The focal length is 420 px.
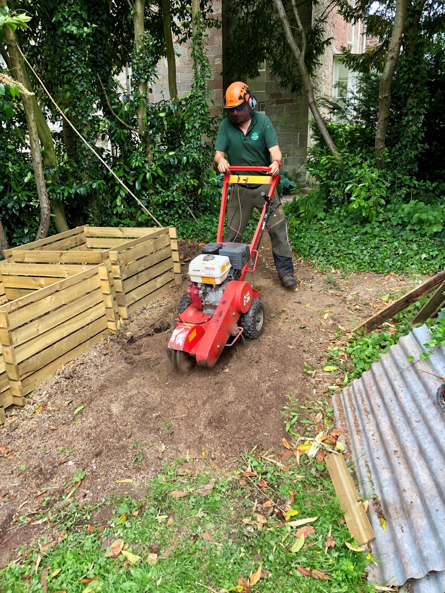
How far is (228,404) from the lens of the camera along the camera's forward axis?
10.7 feet

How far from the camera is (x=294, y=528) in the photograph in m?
2.34

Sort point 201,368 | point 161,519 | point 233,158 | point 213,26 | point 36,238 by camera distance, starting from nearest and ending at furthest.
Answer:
1. point 161,519
2. point 201,368
3. point 233,158
4. point 36,238
5. point 213,26

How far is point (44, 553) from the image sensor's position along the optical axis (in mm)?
2285

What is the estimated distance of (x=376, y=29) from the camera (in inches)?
301

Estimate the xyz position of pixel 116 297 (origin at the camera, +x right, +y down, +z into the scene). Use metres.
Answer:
(-1.17, 0.01, 4.65)

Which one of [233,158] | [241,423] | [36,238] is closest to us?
[241,423]

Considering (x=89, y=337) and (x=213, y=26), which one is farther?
(x=213, y=26)

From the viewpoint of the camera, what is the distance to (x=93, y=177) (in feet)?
21.5

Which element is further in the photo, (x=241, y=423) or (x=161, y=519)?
(x=241, y=423)

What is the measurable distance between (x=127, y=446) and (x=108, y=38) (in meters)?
6.72

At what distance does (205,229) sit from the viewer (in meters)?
7.35

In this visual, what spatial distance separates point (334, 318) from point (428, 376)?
73.5 inches

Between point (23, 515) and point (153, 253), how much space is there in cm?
323

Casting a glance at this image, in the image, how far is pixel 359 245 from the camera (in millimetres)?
5953

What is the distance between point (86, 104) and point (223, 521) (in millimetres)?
5962

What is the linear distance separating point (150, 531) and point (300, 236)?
4.99 m

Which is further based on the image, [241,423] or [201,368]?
[201,368]

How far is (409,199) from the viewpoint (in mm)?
6594

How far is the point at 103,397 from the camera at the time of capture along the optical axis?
3.52 meters

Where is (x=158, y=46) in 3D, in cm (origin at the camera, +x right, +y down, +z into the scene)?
(-135, -523, 888)

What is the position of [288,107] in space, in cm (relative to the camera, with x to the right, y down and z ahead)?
(174, -497, 1117)

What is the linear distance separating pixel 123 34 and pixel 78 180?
113 inches
